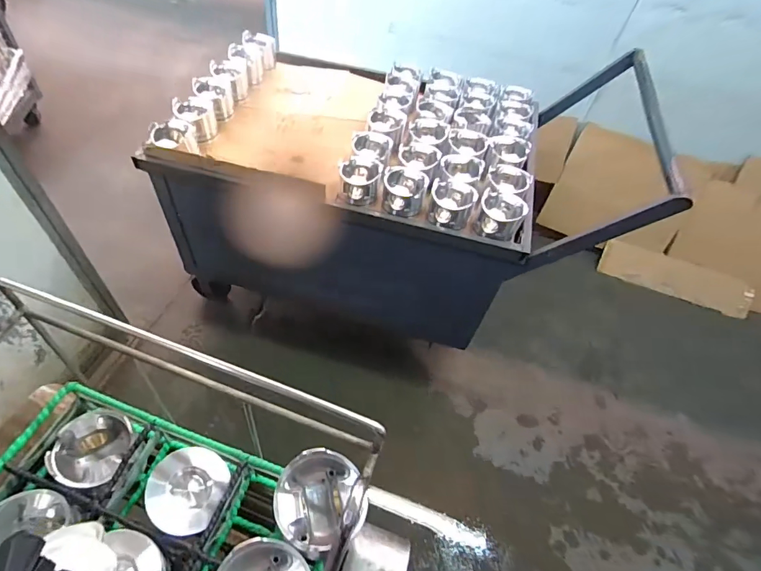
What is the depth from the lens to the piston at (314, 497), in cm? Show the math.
Edges: (315, 448), (315, 560)
Actual size across the line of sight ~ 14.4 cm
Size in pixels = 560 - 448 = 112 px
Focal length ~ 420 px
Depth = focal length * actual size / size in pixels = 420 * 14.4 / 112 = 54.0 cm
